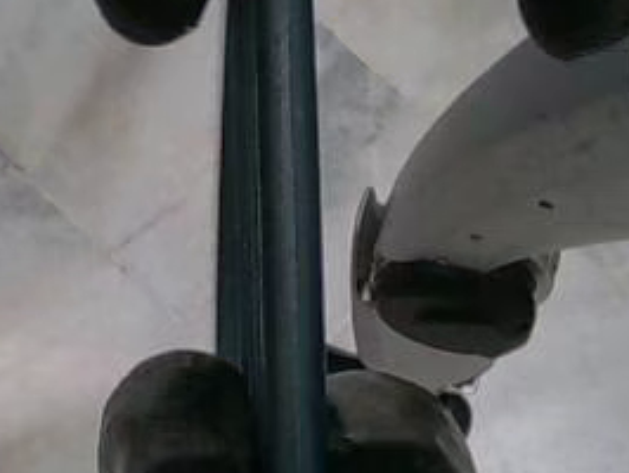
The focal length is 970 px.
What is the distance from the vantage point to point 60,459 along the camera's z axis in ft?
2.509

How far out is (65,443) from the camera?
0.771 meters

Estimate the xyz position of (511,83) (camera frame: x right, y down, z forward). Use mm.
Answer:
(68, -52, 354)

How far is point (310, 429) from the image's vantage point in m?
0.073

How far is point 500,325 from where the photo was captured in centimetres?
43.8

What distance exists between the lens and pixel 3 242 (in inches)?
32.66

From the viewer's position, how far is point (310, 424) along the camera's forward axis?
0.074 meters

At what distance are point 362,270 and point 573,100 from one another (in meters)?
0.193

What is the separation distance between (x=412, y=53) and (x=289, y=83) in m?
0.936

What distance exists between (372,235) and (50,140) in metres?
0.480

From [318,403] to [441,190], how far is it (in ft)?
1.078

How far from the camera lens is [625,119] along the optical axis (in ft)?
1.040

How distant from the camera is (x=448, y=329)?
0.447m

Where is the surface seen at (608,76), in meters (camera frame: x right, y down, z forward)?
(0.090, -0.048, 0.319)

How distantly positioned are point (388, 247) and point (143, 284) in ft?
1.416

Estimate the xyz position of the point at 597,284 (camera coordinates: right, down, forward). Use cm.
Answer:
(26.8, 5.0, 95.6)

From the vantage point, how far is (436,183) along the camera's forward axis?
15.70 inches

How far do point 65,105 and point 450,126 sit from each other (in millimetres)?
588
